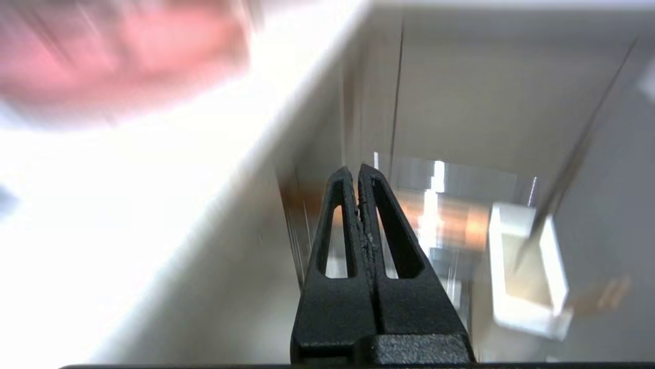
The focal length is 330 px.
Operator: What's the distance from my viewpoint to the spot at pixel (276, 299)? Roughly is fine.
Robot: Approximately 333 millimetres.
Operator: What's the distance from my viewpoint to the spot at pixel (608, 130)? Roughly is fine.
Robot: Approximately 542 millimetres.
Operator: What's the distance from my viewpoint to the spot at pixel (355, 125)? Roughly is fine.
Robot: Approximately 652 millimetres.
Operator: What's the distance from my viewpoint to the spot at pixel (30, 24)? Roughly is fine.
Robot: Approximately 279 millimetres.
